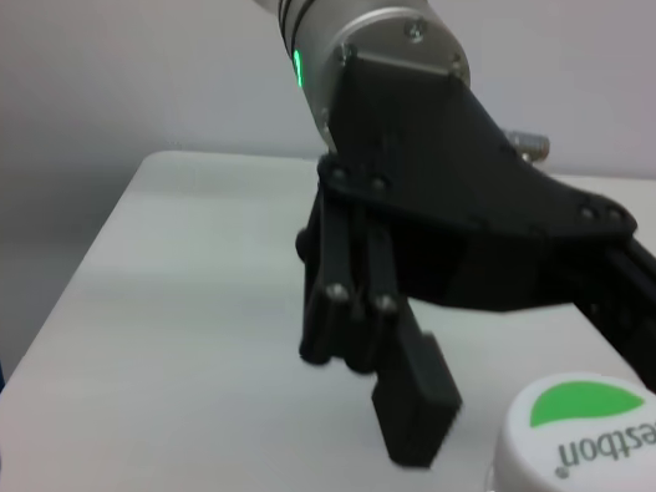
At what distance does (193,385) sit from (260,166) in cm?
33.6

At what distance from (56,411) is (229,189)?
0.311 meters

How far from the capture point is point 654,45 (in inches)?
28.44

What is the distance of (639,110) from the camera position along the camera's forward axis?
755mm

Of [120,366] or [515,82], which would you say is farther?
[515,82]

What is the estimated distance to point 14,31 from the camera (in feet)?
2.393

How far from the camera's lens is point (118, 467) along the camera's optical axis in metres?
0.404

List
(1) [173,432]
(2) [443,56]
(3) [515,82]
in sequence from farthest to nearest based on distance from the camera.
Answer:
1. (3) [515,82]
2. (1) [173,432]
3. (2) [443,56]

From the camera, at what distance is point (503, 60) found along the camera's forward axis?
73.2cm

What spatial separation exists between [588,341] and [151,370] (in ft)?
0.978

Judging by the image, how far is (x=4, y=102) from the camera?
2.525ft

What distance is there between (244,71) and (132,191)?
6.40 inches

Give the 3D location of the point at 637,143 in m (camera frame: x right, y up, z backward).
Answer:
(0.315, 0.104, -0.773)

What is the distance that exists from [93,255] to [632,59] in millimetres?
528

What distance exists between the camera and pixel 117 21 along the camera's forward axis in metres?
0.720

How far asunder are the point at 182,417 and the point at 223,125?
1.316 feet

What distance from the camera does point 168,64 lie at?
740 millimetres

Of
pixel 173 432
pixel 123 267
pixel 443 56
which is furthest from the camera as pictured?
pixel 123 267

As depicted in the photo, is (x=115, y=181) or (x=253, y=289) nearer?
(x=253, y=289)

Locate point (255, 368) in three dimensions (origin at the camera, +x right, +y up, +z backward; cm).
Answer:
(-4.6, -7.8, -48.2)

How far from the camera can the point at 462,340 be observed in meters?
0.520

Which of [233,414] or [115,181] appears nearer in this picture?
[233,414]

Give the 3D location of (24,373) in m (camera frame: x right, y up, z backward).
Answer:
(-0.187, -0.078, -0.467)
